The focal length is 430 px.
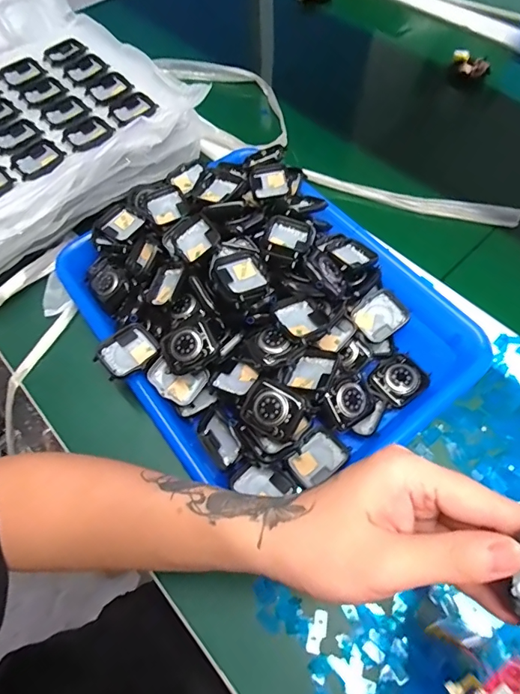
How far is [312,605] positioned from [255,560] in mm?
105

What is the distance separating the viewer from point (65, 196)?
0.404 meters

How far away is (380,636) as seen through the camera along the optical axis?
28.7 centimetres

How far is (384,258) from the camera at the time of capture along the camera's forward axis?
386 mm

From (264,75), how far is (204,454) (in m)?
0.919

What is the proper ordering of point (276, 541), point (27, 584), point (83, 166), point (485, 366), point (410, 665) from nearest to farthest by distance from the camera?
1. point (276, 541)
2. point (410, 665)
3. point (485, 366)
4. point (83, 166)
5. point (27, 584)

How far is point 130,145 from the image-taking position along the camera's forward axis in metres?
0.407

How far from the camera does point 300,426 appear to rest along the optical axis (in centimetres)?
31.3

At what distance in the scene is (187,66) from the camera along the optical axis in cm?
57.9

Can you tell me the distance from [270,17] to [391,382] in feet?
2.885

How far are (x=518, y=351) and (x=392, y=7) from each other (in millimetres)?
626

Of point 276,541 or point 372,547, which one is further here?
point 276,541

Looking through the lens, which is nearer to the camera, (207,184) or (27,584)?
(207,184)

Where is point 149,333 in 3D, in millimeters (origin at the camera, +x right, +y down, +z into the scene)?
(-93, -12, 365)

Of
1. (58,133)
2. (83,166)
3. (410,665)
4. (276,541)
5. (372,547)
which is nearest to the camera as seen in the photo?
(372,547)

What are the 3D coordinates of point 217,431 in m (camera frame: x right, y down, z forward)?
(-0.033, 0.065, 0.342)

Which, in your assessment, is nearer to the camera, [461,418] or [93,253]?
[461,418]

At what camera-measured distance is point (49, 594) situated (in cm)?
90.3

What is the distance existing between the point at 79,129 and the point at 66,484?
351 mm

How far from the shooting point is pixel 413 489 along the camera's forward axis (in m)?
0.203

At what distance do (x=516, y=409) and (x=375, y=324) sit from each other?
0.419ft

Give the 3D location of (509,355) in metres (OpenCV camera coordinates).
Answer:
(0.212, 0.007, 0.365)

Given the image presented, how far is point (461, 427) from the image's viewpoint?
34.3 cm
